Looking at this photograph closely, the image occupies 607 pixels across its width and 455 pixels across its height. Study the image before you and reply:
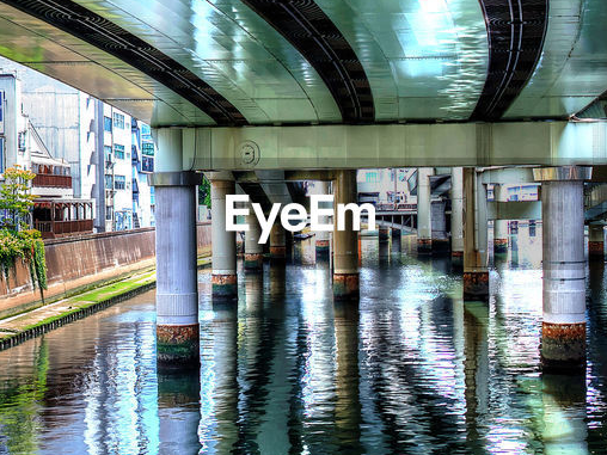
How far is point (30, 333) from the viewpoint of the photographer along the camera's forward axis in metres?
44.1

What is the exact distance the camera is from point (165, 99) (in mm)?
32490

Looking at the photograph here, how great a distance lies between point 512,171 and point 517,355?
24492mm

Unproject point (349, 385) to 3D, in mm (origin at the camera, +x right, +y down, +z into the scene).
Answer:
(1406, 4709, 31883)

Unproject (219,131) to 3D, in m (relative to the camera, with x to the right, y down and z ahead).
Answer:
(-2.85, -3.31, 37.24)

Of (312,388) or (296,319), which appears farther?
(296,319)

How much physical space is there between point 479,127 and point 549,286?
19.2 feet

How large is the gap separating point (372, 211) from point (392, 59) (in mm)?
16738

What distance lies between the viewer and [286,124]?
3651 centimetres

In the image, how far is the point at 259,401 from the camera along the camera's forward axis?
97.9 ft

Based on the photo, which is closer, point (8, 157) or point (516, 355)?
point (516, 355)

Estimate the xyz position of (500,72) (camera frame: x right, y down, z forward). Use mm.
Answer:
(4845, -3828, 25812)

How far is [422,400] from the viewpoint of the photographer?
29.1 metres

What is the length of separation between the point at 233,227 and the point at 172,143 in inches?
286

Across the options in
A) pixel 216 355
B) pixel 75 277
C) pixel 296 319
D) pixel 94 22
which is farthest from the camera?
pixel 75 277

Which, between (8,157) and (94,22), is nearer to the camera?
(94,22)

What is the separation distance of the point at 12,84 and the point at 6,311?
30869 millimetres

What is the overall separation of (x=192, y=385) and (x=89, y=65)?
10587mm

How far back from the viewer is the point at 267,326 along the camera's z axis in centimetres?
4748

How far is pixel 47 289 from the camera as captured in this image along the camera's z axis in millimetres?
54317

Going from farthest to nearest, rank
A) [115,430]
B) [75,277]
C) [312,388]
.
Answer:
[75,277], [312,388], [115,430]

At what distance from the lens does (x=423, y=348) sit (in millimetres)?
39061

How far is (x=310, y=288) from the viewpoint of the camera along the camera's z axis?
6740cm
